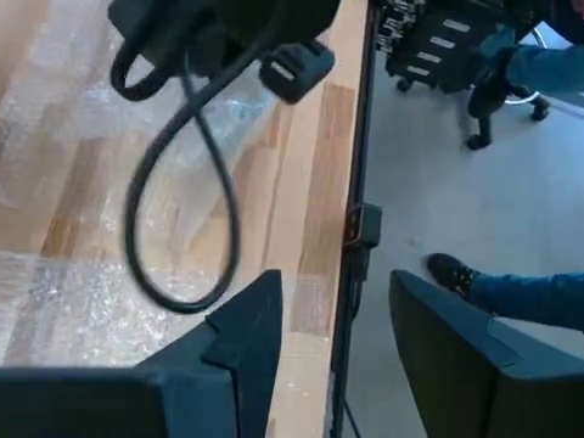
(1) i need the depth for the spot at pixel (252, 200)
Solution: 46.9 centimetres
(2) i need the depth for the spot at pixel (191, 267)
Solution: 43.2 centimetres
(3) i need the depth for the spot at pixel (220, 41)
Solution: 25.1 centimetres
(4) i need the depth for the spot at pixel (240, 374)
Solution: 6.1 centimetres
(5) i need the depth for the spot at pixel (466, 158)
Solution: 151.3 centimetres
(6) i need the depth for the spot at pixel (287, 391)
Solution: 41.9 centimetres
